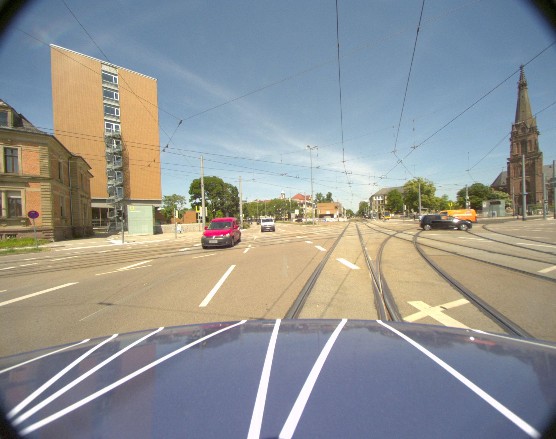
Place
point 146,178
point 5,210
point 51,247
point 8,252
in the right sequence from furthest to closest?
point 146,178 > point 5,210 > point 51,247 > point 8,252

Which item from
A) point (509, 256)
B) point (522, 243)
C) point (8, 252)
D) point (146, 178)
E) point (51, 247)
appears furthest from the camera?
point (146, 178)

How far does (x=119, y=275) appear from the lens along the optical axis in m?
6.36

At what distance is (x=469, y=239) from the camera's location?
11061 mm

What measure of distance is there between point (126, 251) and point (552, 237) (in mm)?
24689

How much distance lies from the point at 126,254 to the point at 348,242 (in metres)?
12.8

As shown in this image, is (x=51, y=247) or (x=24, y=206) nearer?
(x=51, y=247)

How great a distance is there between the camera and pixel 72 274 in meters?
6.91

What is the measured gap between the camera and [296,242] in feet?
42.6

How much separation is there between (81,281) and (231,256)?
4.95 meters

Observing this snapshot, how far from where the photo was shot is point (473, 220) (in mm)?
23128

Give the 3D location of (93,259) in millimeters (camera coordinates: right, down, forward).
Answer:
(-9423, 1927, 9910)

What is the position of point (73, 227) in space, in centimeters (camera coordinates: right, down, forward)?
(-2699, 76, 2569)

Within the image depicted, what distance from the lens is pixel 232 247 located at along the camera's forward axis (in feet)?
37.6

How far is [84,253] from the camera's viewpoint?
40.6 ft

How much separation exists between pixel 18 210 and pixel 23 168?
27.6ft

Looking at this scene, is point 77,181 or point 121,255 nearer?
point 121,255

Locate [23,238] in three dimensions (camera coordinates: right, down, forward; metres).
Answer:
(-24.64, 1.66, 18.82)

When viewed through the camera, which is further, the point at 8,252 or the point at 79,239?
the point at 79,239

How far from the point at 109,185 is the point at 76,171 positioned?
17.9m

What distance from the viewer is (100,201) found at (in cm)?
4305

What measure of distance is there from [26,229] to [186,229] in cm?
1659

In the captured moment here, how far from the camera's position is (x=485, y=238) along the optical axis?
11281 mm
